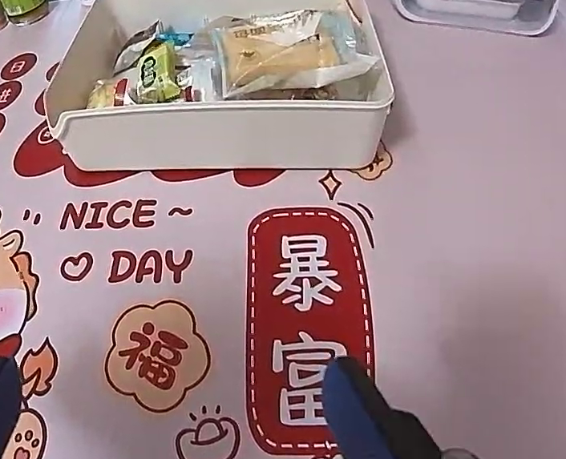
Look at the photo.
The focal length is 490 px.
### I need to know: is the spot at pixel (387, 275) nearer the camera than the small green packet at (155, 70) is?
Yes.

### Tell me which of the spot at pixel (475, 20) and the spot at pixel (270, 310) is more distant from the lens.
In this photo, of the spot at pixel (475, 20) and the spot at pixel (270, 310), the more distant one is the spot at pixel (475, 20).

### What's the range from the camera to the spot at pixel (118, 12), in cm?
The spot at pixel (118, 12) has a depth from the camera of 54.4 cm.

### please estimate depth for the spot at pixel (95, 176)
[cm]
The camera sees the spot at pixel (95, 176) at a depth of 45.5 cm.

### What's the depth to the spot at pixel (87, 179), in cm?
The camera is separated from the spot at pixel (87, 179) by 45.2 cm.

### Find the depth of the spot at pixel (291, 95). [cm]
The spot at pixel (291, 95) sits 43.2 cm from the camera.

